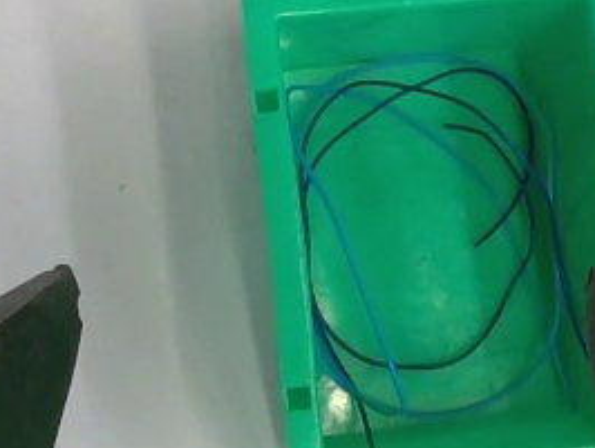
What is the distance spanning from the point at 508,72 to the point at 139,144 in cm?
14.5

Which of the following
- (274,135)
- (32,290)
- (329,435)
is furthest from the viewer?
(329,435)

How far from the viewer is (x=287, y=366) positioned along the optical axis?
10.23 inches

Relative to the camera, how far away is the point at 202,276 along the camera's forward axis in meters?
0.337

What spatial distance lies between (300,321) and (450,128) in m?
0.112

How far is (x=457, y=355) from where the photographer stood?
336 mm

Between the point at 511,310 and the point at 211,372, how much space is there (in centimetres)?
11.7

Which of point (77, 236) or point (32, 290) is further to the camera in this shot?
point (77, 236)

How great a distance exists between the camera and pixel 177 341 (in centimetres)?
33.5

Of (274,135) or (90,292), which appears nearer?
(274,135)

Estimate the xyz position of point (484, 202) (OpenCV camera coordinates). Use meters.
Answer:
(0.073, -0.008, 0.339)

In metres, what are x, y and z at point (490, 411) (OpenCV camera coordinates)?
(0.075, 0.072, 0.336)

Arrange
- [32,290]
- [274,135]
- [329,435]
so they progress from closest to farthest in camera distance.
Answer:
[32,290], [274,135], [329,435]

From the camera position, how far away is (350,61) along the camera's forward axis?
12.94 inches

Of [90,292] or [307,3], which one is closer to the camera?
[307,3]

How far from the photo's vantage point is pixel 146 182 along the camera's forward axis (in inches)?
13.28

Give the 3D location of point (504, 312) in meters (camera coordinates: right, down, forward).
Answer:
(0.080, 0.034, 0.337)

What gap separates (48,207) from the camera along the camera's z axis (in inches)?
13.20

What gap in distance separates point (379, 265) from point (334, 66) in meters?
0.078

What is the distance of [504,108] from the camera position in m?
0.339

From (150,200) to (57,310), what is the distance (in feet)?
0.648

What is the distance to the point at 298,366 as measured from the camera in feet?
0.852

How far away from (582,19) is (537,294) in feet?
0.368
